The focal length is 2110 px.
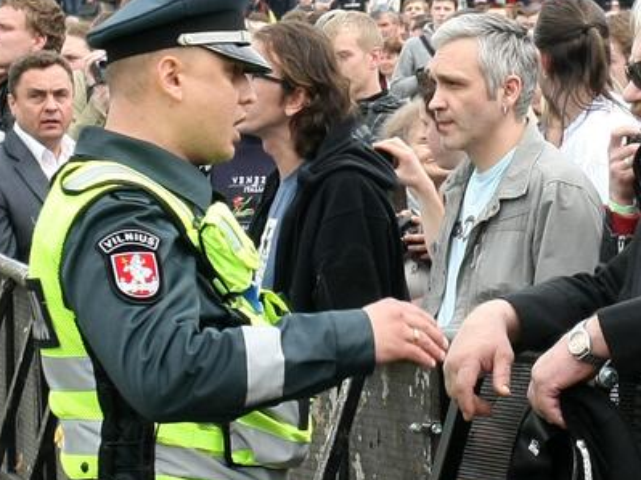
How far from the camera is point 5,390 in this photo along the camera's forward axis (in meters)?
6.67

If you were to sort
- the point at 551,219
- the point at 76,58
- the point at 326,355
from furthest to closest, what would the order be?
1. the point at 76,58
2. the point at 551,219
3. the point at 326,355

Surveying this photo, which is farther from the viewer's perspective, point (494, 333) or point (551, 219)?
point (551, 219)

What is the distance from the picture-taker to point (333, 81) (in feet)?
20.9

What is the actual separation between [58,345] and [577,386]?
0.95 meters

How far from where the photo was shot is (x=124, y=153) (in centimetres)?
386

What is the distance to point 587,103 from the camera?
692 cm

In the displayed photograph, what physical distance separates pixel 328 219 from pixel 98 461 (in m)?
2.29

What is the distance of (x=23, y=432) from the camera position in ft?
20.9

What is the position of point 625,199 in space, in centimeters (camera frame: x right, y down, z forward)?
(83, -11, 570)

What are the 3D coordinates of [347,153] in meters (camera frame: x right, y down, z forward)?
(0.08, -0.26, 6.20)

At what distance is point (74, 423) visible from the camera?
389cm

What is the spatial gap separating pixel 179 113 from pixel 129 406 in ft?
1.79

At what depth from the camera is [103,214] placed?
370 centimetres

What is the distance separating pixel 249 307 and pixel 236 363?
284mm

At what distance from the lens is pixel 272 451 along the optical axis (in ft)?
12.7

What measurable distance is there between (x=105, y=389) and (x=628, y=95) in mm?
1131

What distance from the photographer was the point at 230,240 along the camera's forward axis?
3.80m

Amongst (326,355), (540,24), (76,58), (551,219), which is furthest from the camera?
(76,58)

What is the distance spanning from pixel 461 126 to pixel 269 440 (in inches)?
78.3

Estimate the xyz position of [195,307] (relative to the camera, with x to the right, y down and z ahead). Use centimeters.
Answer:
(-22, 12, 365)

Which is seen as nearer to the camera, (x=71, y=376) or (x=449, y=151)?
(x=71, y=376)
